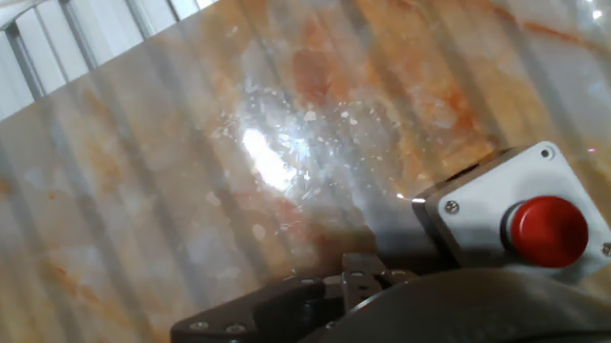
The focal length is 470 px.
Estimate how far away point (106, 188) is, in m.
0.335
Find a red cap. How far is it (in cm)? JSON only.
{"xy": [549, 225], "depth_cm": 22.4}
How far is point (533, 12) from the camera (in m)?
0.326
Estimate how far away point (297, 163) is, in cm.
32.9
